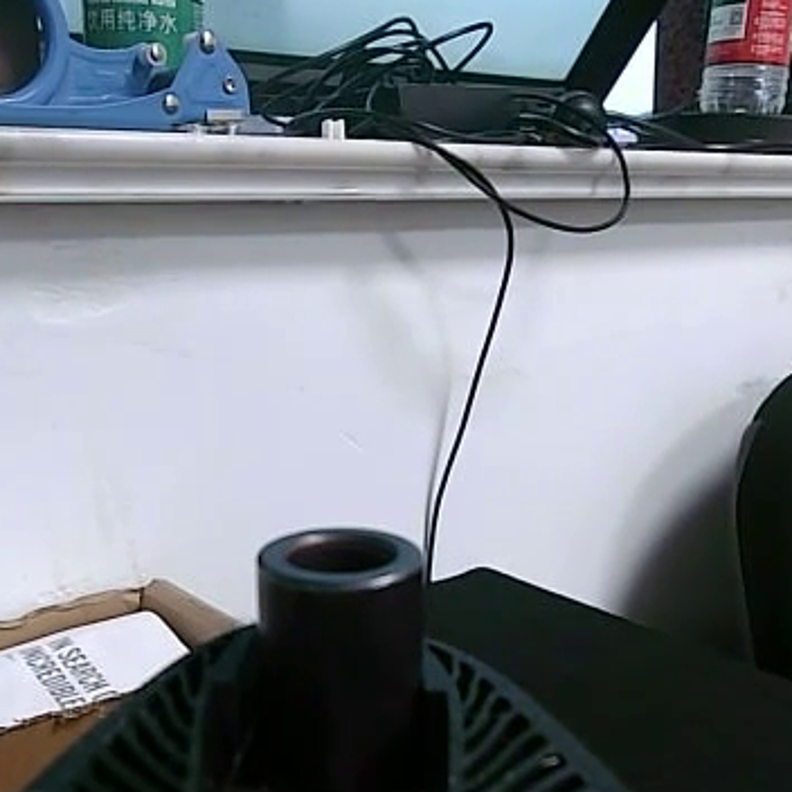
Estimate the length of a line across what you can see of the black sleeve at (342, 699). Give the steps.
Physical size ≈ 2.0 cm
Edges: (252, 697), (419, 701)
Apparent size = √((419 − 252)² + (701 − 697)²) = 167 px
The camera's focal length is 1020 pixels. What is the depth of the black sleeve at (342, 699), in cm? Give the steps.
Distance = focal length × physical size ÷ apparent size = 1020 × 2.0 ÷ 167 = 12.2 cm
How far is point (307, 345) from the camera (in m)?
0.58
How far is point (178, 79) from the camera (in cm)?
48.0
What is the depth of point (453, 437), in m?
0.67
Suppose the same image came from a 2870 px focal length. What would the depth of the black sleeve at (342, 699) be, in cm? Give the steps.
Distance = focal length × physical size ÷ apparent size = 2870 × 2.0 ÷ 167 = 34.4 cm
